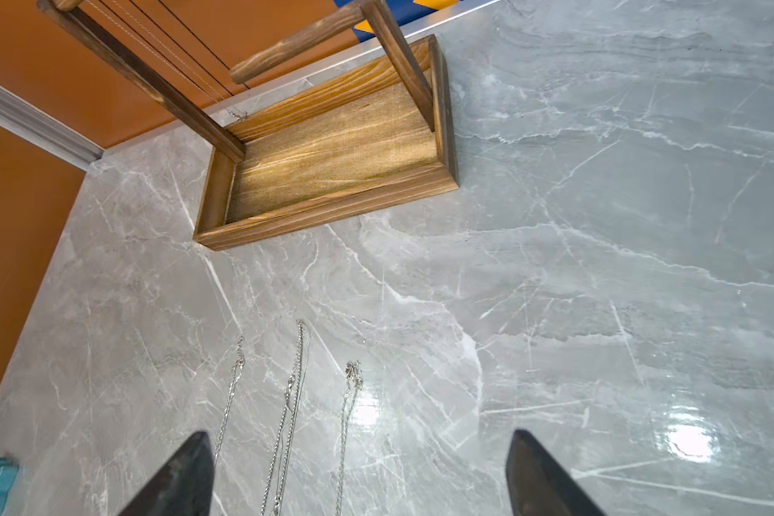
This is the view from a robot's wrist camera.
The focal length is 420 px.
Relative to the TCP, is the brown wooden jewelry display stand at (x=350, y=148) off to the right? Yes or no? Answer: no
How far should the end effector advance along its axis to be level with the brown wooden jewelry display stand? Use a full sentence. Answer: The brown wooden jewelry display stand lies ahead of the gripper tips, along the gripper axis, by 38.6 centimeters.
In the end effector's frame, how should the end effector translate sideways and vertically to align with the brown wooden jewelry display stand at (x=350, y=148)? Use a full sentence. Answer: It's 1.4 centimeters left and 6.0 centimeters down in the gripper's frame.
